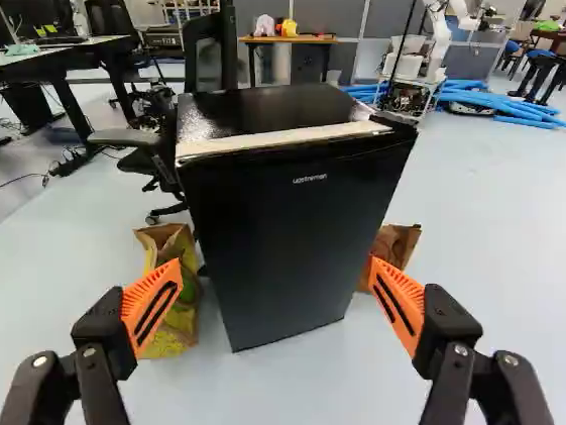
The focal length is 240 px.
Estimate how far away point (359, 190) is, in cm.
52.7
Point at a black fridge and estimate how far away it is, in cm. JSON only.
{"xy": [289, 172], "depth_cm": 44.3}
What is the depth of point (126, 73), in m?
2.23
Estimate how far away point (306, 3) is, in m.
2.58
